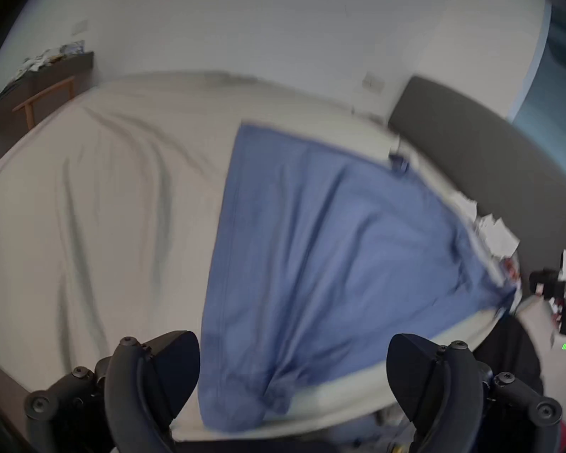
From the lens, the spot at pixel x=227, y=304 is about 17.2 centimetres away.
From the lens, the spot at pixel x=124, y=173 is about 23.3 centimetres away.
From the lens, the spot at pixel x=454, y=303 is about 24.7 centimetres away.
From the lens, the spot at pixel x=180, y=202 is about 23.1 centimetres away.
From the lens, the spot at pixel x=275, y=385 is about 13.5 centimetres away.
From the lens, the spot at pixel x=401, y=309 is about 22.0 centimetres away.
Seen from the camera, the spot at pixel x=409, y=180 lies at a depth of 53.2 centimetres.
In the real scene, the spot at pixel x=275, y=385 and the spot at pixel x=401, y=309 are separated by 18.7 centimetres, point to point.
